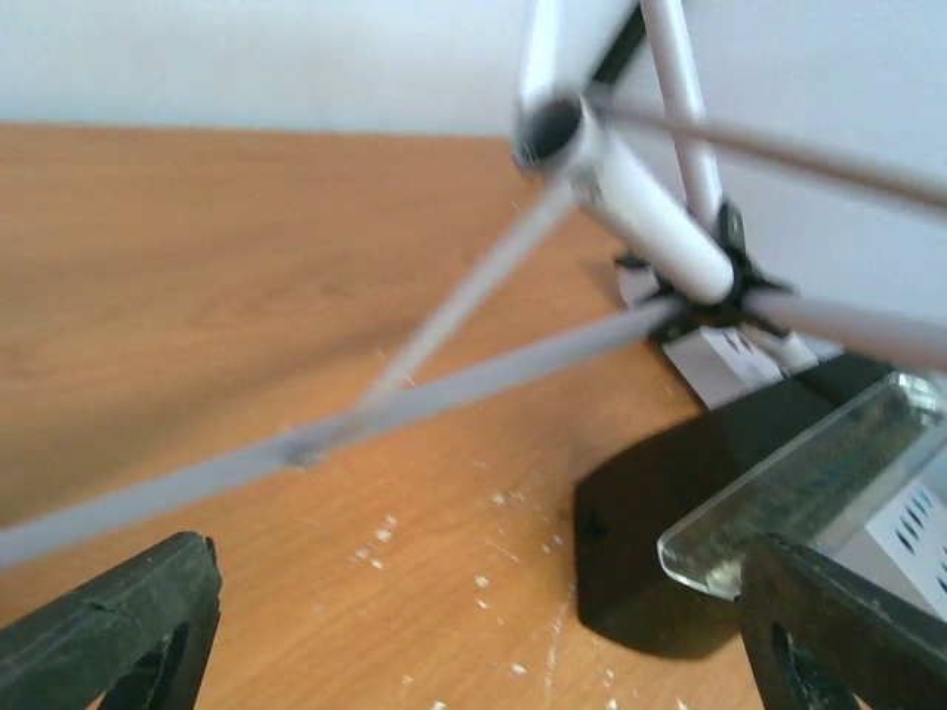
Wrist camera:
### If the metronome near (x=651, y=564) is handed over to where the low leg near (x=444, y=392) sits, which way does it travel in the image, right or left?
left

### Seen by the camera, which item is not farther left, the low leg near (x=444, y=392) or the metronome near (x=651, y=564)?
the metronome

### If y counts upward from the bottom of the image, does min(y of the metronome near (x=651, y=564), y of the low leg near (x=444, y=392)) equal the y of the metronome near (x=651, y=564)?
yes

